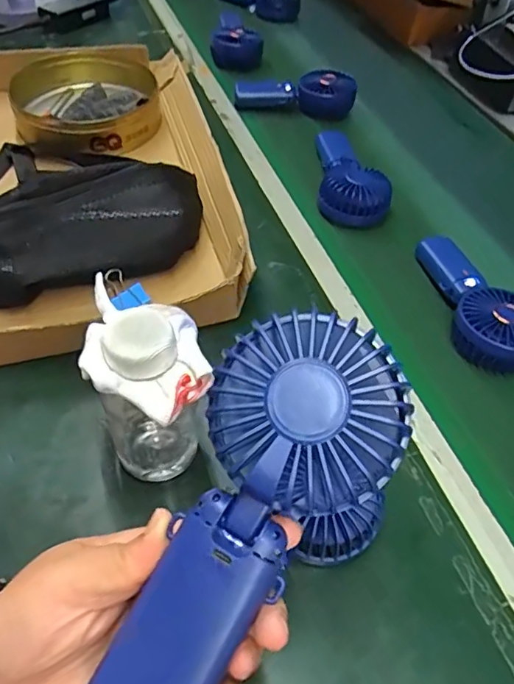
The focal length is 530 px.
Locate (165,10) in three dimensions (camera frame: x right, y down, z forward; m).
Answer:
(-0.198, -0.717, 1.146)

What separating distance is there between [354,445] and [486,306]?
0.365 meters

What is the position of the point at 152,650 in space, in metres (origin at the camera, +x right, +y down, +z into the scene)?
(-0.039, 0.117, 0.201)

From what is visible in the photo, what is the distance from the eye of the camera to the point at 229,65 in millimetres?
873

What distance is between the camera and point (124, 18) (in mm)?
988

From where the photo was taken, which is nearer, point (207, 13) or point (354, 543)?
point (354, 543)

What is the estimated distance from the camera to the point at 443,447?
45.6 cm

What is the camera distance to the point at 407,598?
1.192 feet

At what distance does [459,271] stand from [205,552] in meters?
0.454

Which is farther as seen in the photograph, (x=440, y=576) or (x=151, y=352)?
(x=440, y=576)

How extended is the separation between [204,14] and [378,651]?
3.985ft

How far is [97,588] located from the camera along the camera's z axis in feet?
0.700

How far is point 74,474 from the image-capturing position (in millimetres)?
410

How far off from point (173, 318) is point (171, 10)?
107.8 cm

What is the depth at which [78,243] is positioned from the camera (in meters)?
0.507

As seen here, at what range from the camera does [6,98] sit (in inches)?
28.59

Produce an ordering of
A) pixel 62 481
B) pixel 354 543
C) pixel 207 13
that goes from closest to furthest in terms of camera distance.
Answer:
pixel 354 543 < pixel 62 481 < pixel 207 13

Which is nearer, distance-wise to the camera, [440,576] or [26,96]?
[440,576]

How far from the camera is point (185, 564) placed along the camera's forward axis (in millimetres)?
207

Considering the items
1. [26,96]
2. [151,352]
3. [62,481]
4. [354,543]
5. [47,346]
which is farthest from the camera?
[26,96]

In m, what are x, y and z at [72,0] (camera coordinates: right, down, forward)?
(-0.318, -0.590, 0.915)

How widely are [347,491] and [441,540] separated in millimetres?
216

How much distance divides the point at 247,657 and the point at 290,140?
2.491 ft
